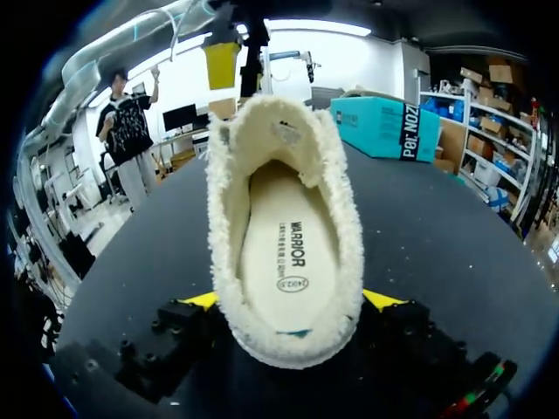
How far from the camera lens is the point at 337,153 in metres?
0.090

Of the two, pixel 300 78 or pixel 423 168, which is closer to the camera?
pixel 423 168

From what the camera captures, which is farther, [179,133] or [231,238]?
[179,133]

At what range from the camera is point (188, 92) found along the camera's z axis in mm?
2184

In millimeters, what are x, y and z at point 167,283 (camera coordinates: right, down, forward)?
(-106, 51, 124)

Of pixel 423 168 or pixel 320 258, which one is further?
pixel 423 168

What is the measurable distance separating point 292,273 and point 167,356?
0.067 metres

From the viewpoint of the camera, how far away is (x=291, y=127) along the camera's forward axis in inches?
4.39

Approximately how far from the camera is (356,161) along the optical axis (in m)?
0.350

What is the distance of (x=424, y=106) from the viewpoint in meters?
2.195

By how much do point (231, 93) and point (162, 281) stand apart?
3251mm

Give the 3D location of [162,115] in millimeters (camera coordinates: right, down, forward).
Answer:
(-2280, -1895, 2196)

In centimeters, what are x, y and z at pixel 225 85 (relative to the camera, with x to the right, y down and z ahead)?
(-5.1, -10.8, 10.6)

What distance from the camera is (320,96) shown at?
8.213 feet

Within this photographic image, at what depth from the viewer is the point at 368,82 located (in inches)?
98.78

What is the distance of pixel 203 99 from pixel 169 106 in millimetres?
705

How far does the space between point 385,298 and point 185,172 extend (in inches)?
17.54

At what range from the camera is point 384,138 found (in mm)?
346

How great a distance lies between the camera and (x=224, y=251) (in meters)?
0.077

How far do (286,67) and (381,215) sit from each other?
10.919 feet

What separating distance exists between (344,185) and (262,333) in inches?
2.91

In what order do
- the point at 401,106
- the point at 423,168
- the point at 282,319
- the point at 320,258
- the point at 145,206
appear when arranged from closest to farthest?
the point at 282,319
the point at 320,258
the point at 145,206
the point at 401,106
the point at 423,168

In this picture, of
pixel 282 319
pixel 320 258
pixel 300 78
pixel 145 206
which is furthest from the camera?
pixel 300 78
